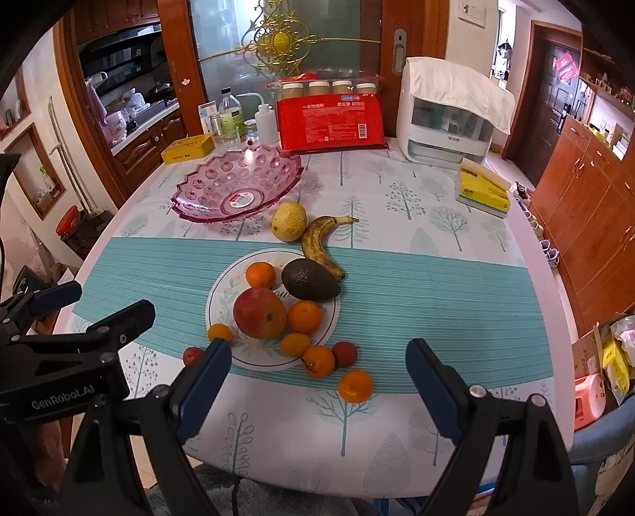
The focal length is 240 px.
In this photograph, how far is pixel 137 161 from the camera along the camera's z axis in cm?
115.7

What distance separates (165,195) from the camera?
0.546m

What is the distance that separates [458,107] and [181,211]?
631mm

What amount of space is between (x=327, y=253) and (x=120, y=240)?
0.523 m

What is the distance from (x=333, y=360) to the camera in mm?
275

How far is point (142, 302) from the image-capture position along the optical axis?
4.67 inches

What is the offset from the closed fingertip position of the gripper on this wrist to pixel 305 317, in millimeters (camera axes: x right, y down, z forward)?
(-17, 19, 173)

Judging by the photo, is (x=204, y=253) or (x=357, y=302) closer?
(x=357, y=302)

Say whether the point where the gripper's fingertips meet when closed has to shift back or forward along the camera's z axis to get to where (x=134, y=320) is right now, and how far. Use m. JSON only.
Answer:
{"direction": "back", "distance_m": 0.024}

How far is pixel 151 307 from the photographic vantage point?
0.410 ft

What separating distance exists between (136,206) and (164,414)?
2.329 feet

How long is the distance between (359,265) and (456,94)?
0.465 meters

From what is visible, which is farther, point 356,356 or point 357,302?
point 357,302

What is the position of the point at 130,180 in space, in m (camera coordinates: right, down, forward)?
(-1.226, -0.603, 1.145)

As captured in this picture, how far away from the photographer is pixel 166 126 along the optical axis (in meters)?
1.324

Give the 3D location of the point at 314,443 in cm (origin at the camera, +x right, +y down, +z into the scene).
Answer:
(-0.5, 20.4, 23.9)

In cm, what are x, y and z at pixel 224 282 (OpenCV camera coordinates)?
(-15.4, 1.4, 37.8)

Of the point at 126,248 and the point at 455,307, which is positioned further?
the point at 126,248

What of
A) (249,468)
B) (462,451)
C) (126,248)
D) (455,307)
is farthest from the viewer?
(126,248)

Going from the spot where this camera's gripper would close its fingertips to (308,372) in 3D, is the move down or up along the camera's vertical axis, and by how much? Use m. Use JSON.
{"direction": "down", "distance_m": 0.081}

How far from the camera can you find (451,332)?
0.311 m

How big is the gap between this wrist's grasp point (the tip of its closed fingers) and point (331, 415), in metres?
0.189

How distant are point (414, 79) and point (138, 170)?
5.454ft

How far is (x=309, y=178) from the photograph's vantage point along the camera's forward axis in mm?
534

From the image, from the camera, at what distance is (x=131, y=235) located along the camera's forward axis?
46.6cm

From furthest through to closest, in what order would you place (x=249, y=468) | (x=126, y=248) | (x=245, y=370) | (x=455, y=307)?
1. (x=126, y=248)
2. (x=455, y=307)
3. (x=245, y=370)
4. (x=249, y=468)

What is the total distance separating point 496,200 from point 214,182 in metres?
0.655
